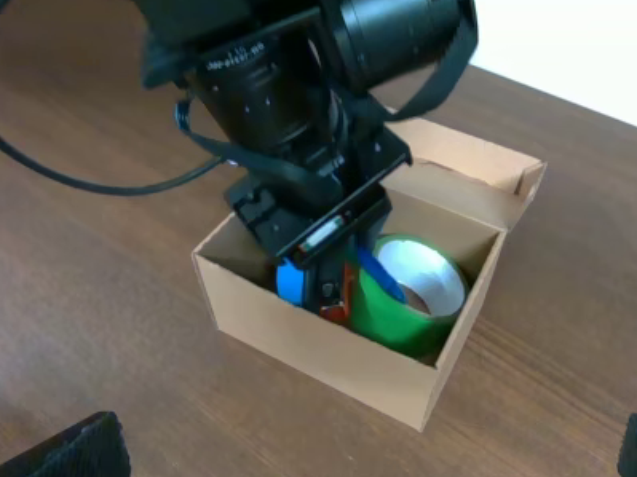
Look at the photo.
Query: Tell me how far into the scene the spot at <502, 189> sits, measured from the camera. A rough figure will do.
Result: About 20 in.
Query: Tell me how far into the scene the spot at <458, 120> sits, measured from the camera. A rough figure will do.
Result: About 25 in.
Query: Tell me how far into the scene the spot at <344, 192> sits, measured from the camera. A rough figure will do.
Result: About 12 in.
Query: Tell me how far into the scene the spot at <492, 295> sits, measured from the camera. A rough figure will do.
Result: About 18 in.
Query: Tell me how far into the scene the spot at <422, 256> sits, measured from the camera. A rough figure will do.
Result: About 17 in.
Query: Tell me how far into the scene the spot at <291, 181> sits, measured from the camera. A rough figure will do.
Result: About 11 in.
